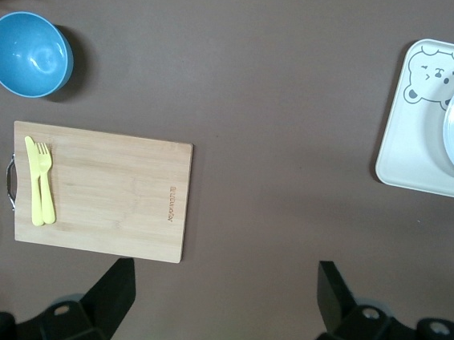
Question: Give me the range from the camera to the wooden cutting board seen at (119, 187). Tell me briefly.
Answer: Looks like 585 mm.

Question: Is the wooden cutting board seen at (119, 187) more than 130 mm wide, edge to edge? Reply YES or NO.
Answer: YES

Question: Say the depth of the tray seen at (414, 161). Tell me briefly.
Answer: Depth: 581 mm.

